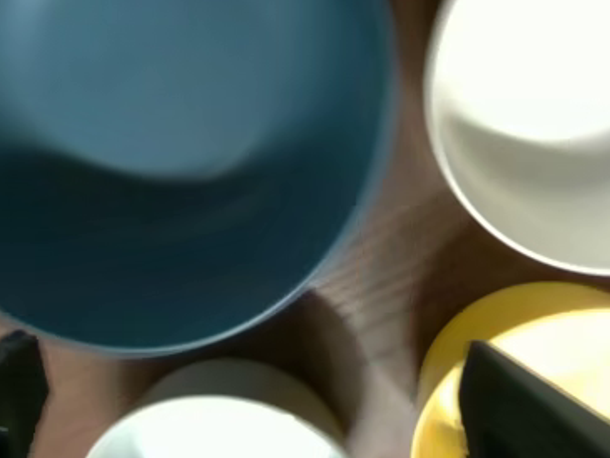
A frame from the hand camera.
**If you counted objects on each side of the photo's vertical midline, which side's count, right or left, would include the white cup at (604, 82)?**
Right.

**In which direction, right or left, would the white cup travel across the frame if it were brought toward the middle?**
Left.

